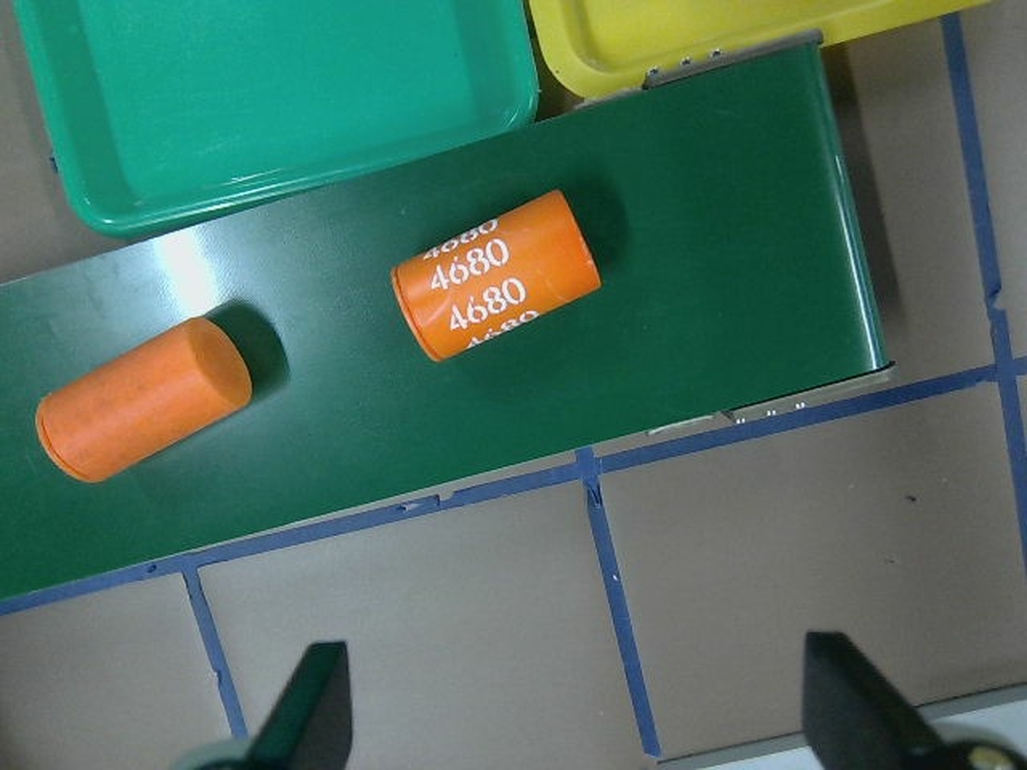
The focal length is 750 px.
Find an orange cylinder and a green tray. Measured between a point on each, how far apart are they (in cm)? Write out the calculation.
Orange cylinder: at (519, 265), depth: about 30.4 cm
Green tray: at (703, 183), depth: about 33.4 cm
Difference across the image: about 9.2 cm
Depth difference = 33.4 - 30.4 = 3.0 cm
Total distance = sqrt(difference across the image^2 + depth difference^2) = sqrt(9.2^2 + 3.0^2) = 9.7 cm
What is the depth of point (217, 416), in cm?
33.9
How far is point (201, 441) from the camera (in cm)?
36.1
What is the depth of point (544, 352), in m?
0.35
